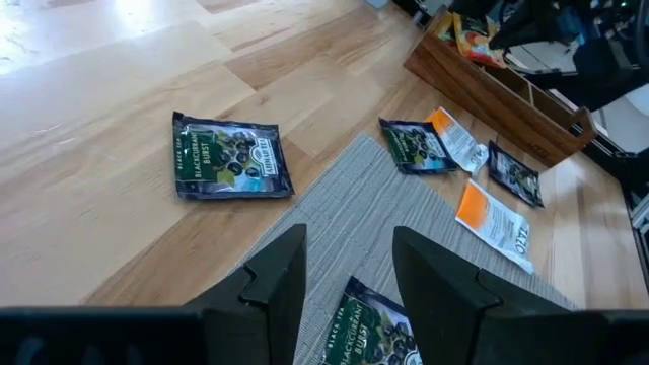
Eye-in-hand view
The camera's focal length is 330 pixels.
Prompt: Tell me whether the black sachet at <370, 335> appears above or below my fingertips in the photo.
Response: Below.

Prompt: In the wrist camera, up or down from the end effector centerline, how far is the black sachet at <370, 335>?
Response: 9.5 centimetres down.

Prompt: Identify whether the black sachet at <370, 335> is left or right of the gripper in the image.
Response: Right.

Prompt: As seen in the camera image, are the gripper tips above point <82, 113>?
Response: No.

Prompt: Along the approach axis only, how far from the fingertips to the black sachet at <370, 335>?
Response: 5.6 centimetres.

